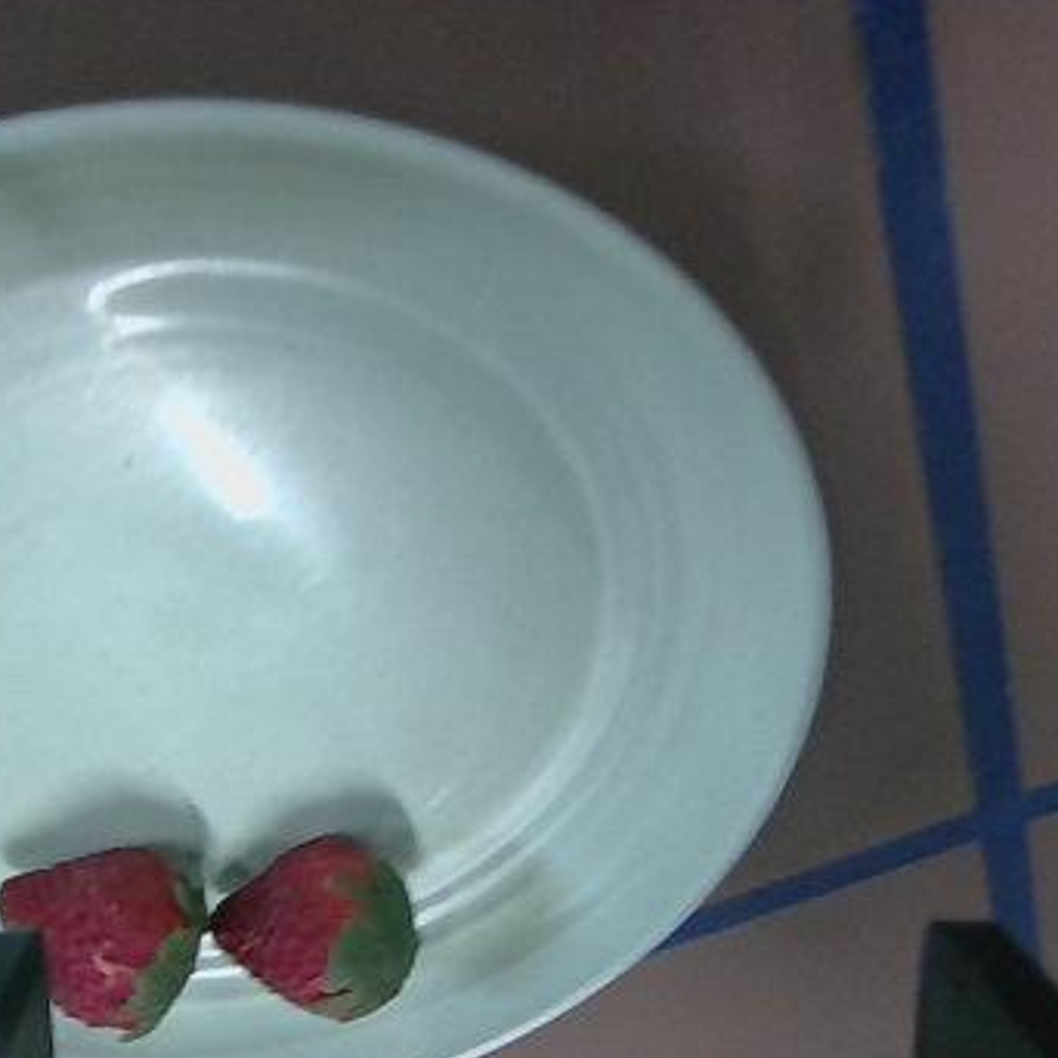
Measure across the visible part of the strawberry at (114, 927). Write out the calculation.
Real size ≈ 3.1 cm
Opposite edges: (70, 860), (168, 1007)
Size in pixels = √((168 - 70)² + (1007 - 860)²) = 177 px
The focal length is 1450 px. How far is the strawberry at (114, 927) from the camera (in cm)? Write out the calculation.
Distance from the camera = focal length · real size / size in pixels = 1450 · 3.1 / 177 = 25.4 cm
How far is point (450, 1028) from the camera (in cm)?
28.2
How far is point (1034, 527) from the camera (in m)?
0.250
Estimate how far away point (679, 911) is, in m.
0.258
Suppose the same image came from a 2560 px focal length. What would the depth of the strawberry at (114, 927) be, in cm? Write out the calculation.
Distance from the camera = focal length · real size / size in pixels = 2560 · 3.1 / 177 = 44.8 cm
